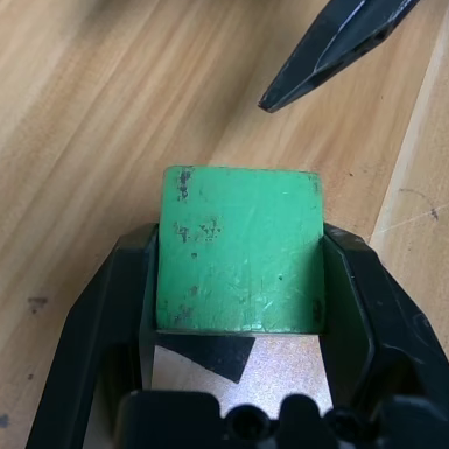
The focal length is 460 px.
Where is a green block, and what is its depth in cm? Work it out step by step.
Position in the image: (240, 230)
Edges: (240, 169), (240, 332)
Apparent size = 332 - 169 = 163 px
Physical size ≈ 4.0 cm
Depth = focal length · physical size / apparent size = 460 · 4.0 / 163 = 11.3 cm
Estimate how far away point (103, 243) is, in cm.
18.8
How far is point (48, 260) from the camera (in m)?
0.18
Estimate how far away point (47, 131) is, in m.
0.20
